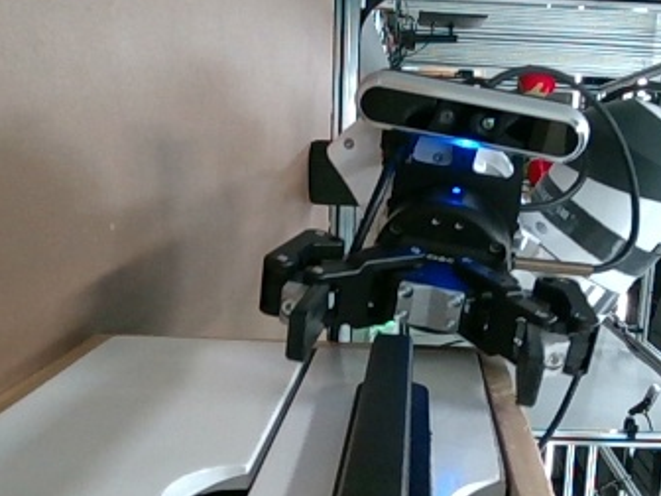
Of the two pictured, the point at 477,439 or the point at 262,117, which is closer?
the point at 477,439

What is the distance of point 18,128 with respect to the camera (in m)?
0.33

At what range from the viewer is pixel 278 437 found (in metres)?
0.25

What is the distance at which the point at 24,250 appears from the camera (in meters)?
0.33

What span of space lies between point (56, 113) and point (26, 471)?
17.9 centimetres

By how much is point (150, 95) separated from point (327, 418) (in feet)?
0.92

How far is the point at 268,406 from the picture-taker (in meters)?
0.28

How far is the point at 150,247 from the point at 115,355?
133 millimetres

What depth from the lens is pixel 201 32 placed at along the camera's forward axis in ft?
1.91

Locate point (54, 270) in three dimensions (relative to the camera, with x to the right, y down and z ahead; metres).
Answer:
(-0.123, 0.011, 0.358)

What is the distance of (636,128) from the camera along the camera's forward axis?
0.47 m

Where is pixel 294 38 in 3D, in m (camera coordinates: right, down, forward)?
(-0.042, -0.260, 0.990)

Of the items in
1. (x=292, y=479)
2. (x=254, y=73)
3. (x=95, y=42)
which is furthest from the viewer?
(x=254, y=73)

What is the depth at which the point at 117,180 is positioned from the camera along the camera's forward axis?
42.7 centimetres

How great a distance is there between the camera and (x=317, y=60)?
47.46 inches

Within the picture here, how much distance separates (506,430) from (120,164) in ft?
0.88

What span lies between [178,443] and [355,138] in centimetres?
20.6

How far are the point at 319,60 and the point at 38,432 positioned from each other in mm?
1030

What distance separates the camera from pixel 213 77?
0.62 metres

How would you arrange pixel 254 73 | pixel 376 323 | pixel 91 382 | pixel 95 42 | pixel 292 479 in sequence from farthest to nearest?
1. pixel 254 73
2. pixel 95 42
3. pixel 376 323
4. pixel 91 382
5. pixel 292 479

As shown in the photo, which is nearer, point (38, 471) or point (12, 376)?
point (38, 471)

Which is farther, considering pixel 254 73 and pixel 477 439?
pixel 254 73

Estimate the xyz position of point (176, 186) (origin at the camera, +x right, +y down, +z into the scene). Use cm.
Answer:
(-10.1, -4.0, 52.6)
